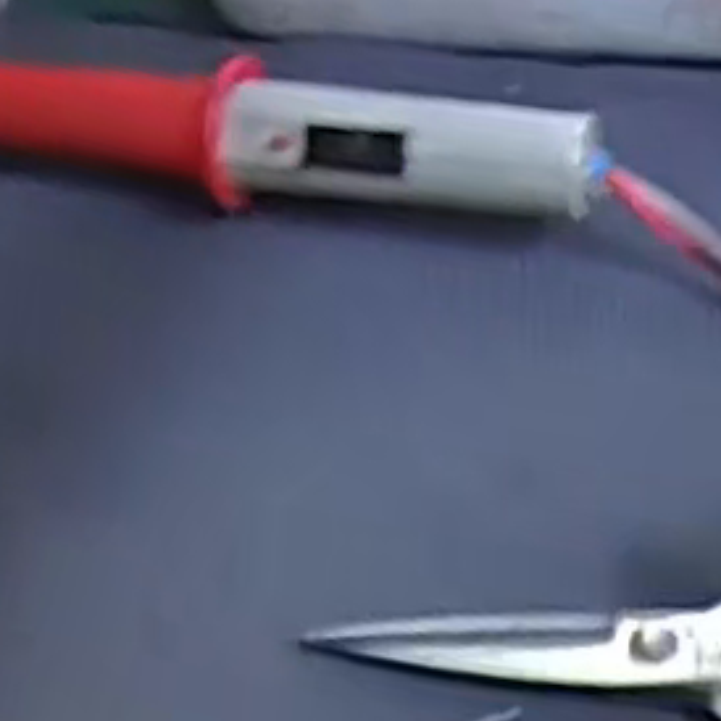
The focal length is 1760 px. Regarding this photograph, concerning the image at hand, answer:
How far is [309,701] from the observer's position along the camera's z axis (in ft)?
1.349

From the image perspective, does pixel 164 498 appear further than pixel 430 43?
No

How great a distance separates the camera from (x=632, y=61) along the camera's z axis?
1.926ft

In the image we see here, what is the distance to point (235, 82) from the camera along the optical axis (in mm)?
531

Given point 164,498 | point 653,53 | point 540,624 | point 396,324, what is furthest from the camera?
point 653,53

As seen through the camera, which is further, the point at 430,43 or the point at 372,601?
the point at 430,43

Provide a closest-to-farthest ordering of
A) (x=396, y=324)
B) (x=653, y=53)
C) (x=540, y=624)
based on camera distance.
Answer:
(x=540, y=624), (x=396, y=324), (x=653, y=53)

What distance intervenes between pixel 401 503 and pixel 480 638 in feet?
0.188

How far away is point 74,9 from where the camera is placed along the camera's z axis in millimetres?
623

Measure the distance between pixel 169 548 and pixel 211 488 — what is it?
0.023 meters

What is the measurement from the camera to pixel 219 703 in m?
0.416

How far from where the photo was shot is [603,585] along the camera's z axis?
42.8 cm

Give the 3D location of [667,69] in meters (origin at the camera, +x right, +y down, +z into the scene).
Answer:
(0.101, -0.096, 0.580)

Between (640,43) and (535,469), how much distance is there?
182 mm

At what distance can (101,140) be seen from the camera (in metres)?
0.553

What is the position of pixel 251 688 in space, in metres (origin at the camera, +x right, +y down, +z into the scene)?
(-0.026, 0.077, 0.417)

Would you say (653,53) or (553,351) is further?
(653,53)

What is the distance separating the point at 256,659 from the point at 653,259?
0.173 metres

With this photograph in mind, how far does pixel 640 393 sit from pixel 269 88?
140mm

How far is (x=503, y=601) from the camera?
0.432 meters

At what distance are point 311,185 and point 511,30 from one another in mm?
111

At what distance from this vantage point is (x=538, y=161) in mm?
499

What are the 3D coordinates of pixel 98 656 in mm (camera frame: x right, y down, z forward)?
(-62, 71, 428)
